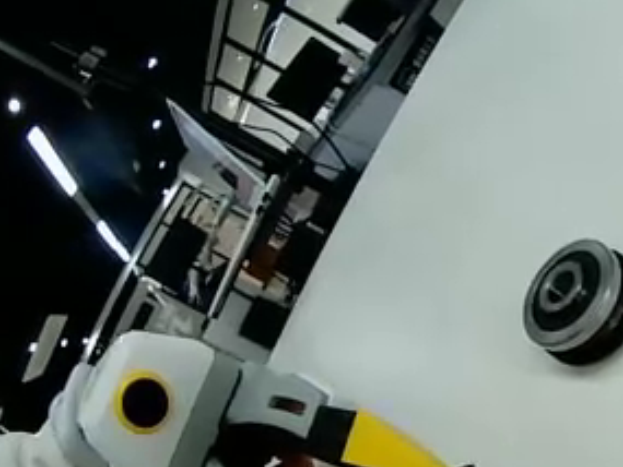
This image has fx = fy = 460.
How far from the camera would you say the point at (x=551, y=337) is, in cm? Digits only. 13.3
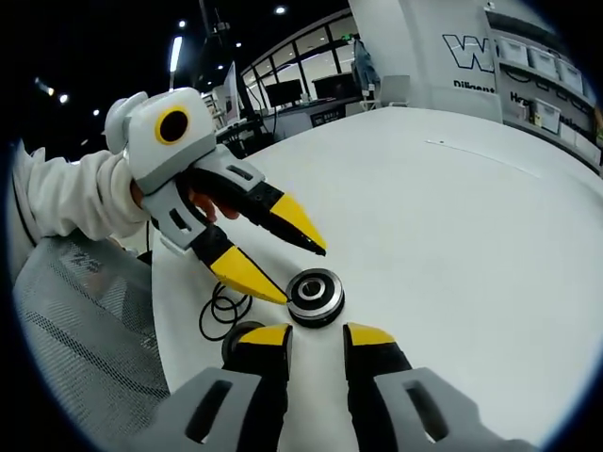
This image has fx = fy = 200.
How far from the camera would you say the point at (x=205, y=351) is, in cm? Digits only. 12.6
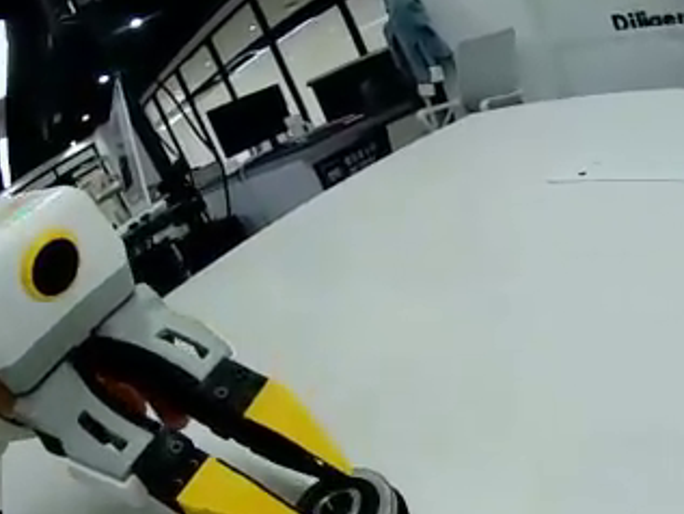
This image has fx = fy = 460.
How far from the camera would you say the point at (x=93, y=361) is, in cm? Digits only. 18.0
